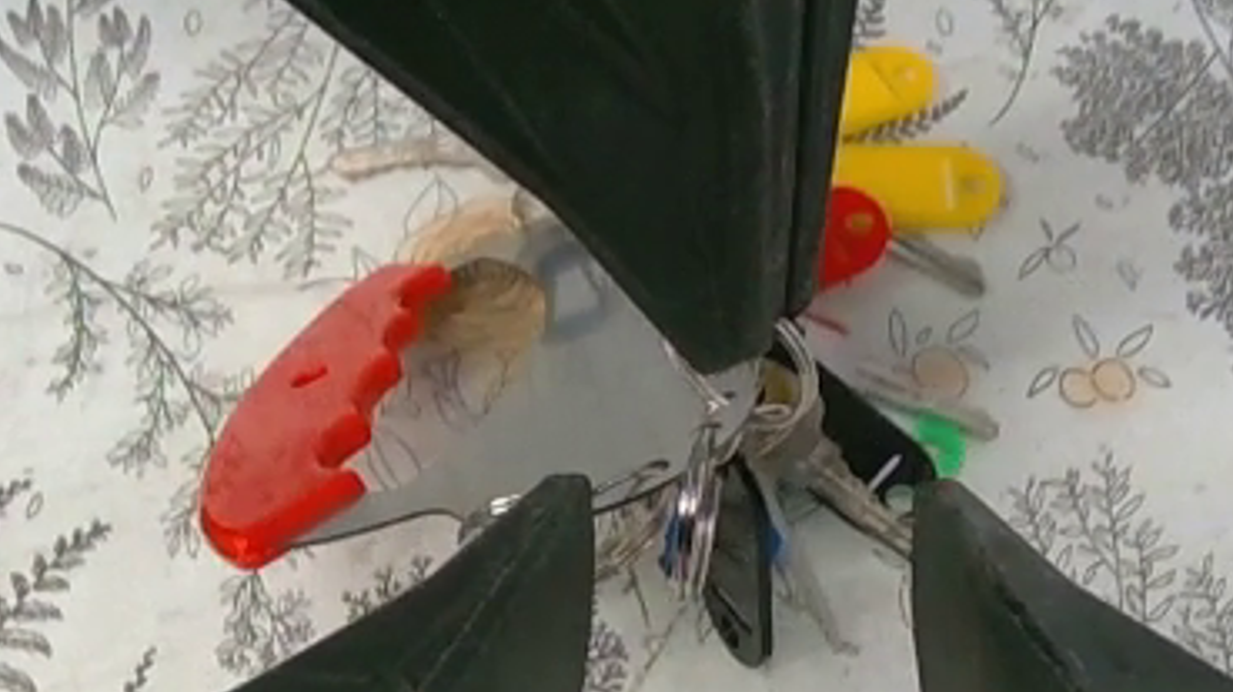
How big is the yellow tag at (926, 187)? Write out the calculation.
Physical size ≈ 3.2 cm
Endpoints: (860, 187), (1000, 187)
Size in pixels = 1000 - 860 = 140 px
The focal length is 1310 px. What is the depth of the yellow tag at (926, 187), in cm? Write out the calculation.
Distance from the camera = focal length · physical size / size in pixels = 1310 · 3.2 / 140 = 29.9 cm
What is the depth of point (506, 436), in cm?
26.0
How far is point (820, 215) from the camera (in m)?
0.15
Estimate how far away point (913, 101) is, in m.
0.31
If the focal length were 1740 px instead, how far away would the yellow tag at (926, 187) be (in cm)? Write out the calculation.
Distance from the camera = focal length · physical size / size in pixels = 1740 · 3.2 / 140 = 39.8 cm
